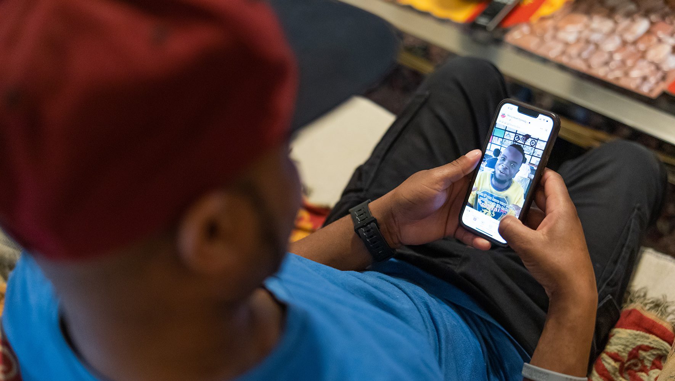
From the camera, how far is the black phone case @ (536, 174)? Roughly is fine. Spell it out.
Six hundred twenty-two millimetres.
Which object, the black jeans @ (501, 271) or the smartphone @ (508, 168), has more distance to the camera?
The black jeans.
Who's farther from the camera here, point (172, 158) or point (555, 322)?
Point (555, 322).
